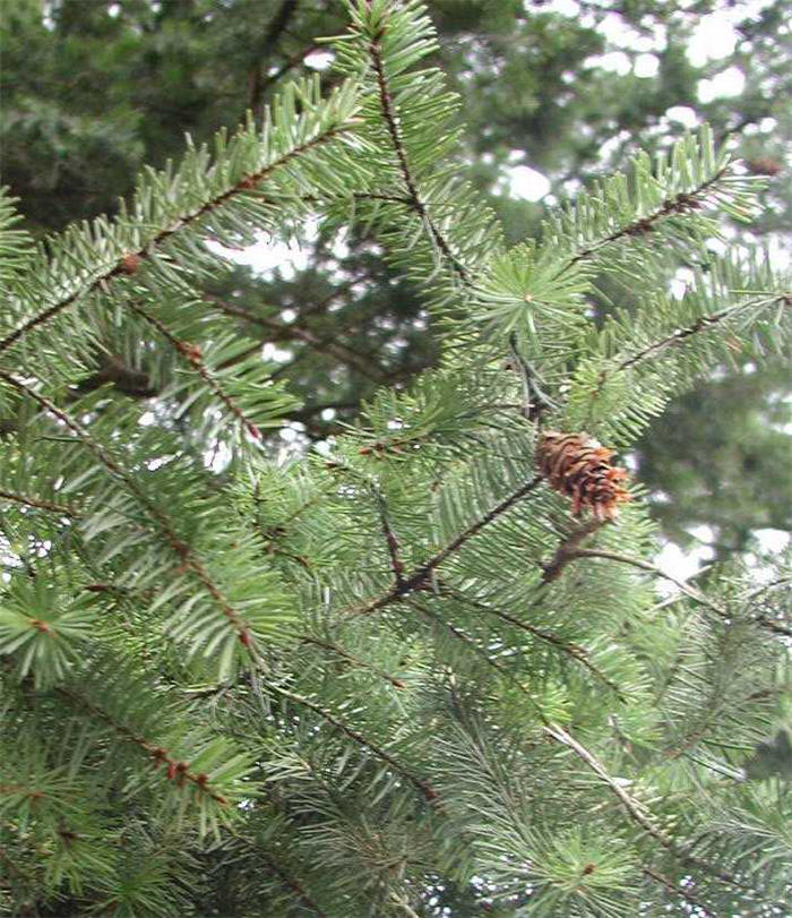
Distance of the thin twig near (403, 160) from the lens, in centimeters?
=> roughly 105.9 centimeters
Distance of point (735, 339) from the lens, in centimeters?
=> roughly 112.6 centimeters
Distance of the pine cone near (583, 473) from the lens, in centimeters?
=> roughly 99.8 centimeters
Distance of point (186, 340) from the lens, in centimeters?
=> roughly 94.7 centimeters
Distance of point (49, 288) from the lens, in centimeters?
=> roughly 98.9 centimeters
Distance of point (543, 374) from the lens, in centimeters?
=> roughly 109.5 centimeters
